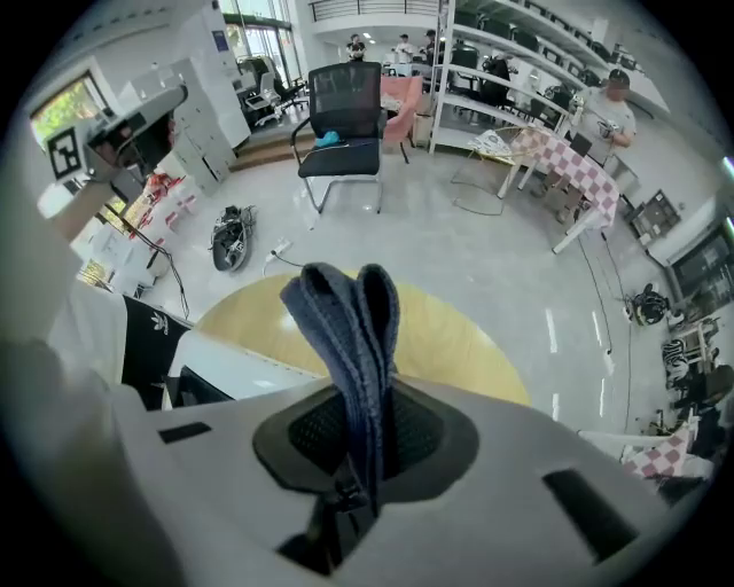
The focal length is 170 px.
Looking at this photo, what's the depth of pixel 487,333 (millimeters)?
Approx. 874 millimeters
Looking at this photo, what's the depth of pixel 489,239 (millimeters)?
Approx. 1131 millimeters
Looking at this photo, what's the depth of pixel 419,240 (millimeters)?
Approx. 1153 millimeters
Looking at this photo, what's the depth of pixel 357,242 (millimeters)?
Approx. 1170 millimeters
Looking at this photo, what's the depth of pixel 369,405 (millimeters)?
Approx. 72 millimeters
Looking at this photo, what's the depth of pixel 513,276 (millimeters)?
Approx. 998 millimeters
